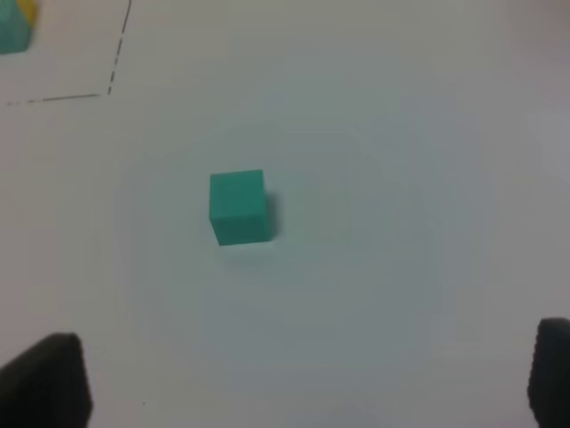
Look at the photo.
Set the gripper width for the teal cube: how wide is it? It's about 4.2 centimeters across.
Can you tell me which is farther away, the teal cube or the building block template? The more distant is the building block template.
